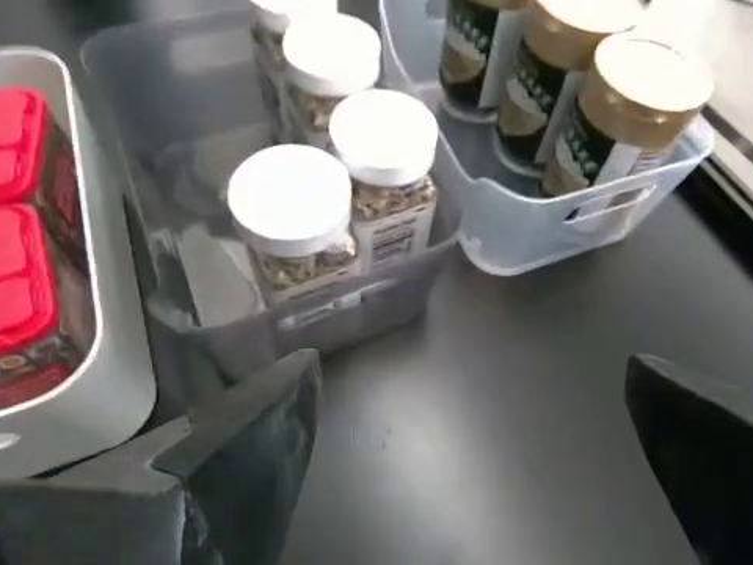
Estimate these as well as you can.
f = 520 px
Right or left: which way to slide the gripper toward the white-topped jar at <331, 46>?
Left.
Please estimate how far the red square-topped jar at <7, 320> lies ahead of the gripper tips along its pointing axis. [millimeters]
~73 millimeters.
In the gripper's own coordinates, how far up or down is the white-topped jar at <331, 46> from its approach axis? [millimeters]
77 millimeters up.
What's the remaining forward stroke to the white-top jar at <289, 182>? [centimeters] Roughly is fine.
~10 centimeters.
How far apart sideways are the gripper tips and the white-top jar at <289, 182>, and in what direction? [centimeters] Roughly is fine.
6 centimeters left.
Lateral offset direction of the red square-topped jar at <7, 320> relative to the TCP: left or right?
Left.
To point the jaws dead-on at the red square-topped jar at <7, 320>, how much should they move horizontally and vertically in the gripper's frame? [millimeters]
164 millimeters left and 21 millimeters down.
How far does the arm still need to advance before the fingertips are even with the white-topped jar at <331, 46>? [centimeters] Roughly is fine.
~17 centimeters.
